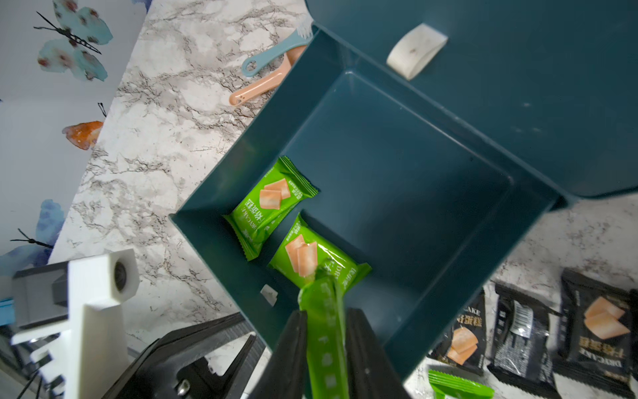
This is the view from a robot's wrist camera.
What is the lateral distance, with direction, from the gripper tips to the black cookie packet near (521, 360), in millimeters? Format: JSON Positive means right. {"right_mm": 182}
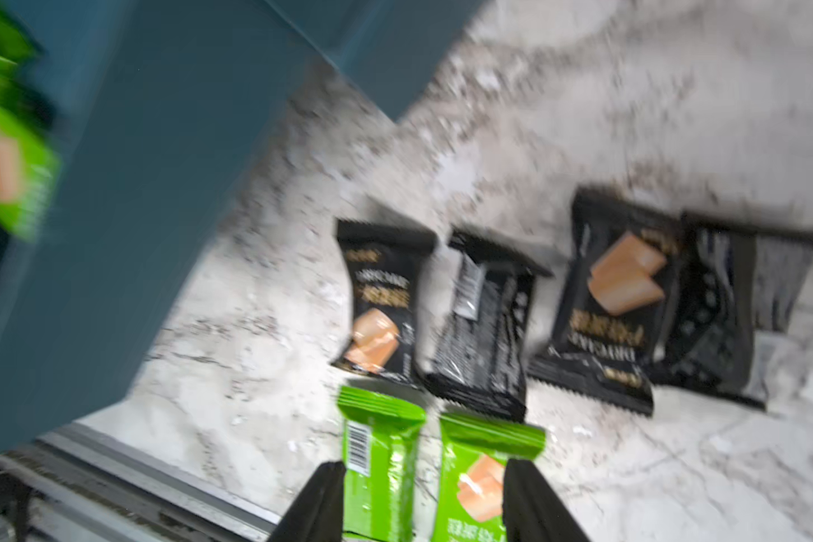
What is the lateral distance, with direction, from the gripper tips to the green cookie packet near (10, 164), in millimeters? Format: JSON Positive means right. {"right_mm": -172}
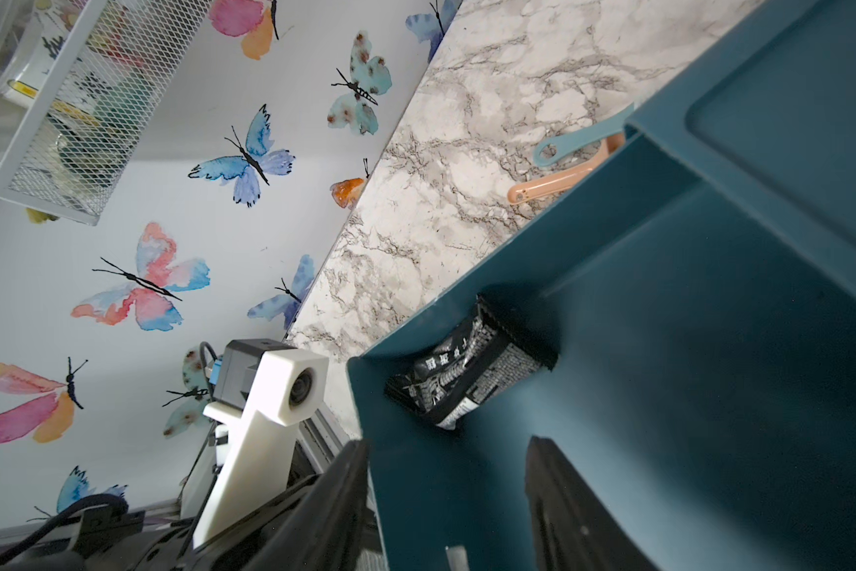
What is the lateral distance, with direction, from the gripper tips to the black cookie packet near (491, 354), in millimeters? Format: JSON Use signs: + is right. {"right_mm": 24}
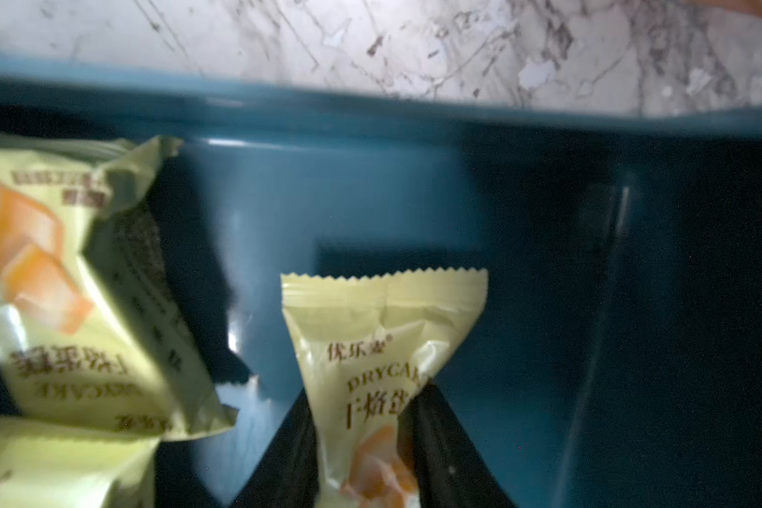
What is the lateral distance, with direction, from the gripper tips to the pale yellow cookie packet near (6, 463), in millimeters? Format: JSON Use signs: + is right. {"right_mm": -75}
